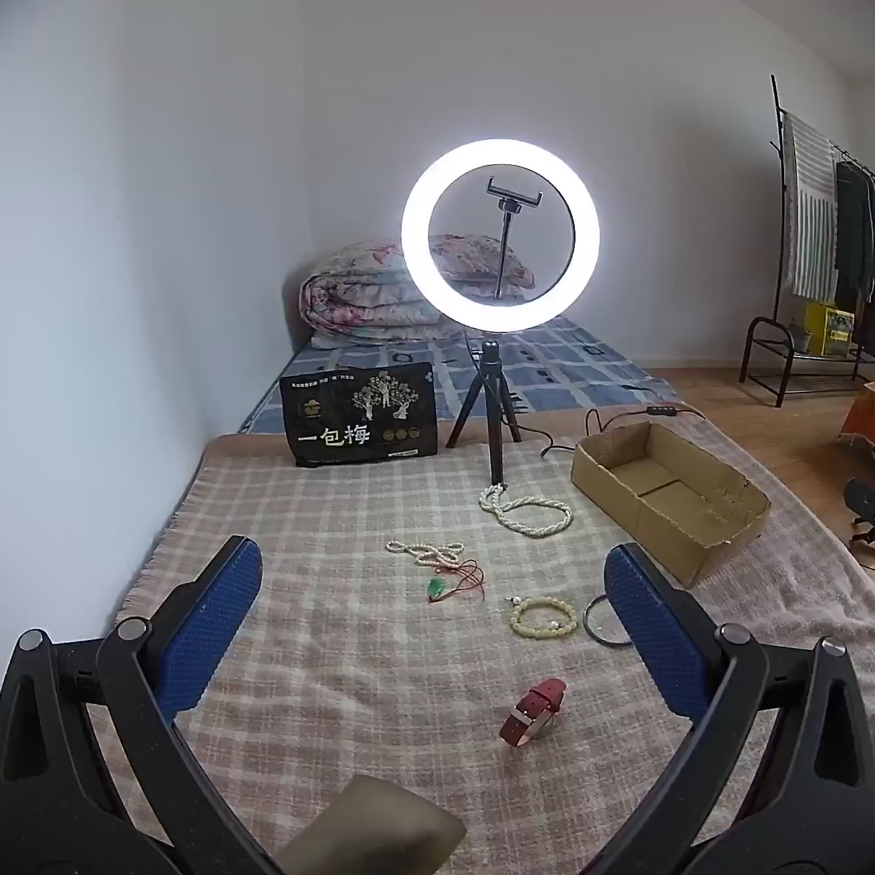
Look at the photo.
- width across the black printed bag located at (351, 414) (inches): 6
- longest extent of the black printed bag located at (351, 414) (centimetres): 23
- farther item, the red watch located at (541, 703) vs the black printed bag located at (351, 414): black printed bag
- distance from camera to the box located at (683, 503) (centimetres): 50
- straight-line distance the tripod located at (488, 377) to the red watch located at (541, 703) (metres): 0.43
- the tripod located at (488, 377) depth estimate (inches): 23
